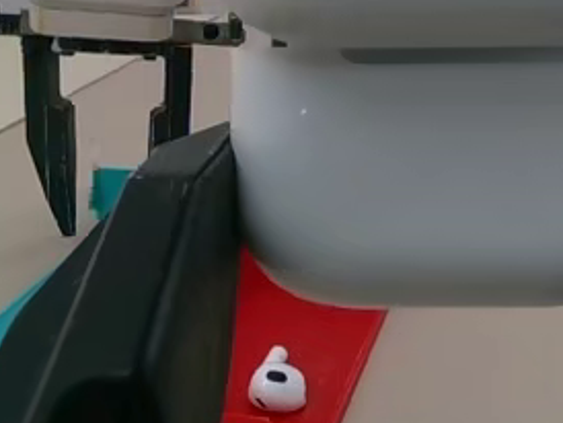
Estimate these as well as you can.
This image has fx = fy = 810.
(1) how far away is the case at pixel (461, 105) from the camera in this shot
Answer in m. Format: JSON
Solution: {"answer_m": 0.083}
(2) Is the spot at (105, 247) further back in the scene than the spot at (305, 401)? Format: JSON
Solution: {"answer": false}
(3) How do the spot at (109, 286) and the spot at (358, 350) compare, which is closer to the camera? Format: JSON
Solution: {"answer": "spot at (109, 286)"}
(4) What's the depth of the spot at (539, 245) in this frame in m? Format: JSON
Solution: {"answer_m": 0.084}
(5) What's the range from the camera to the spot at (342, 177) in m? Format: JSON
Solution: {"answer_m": 0.086}
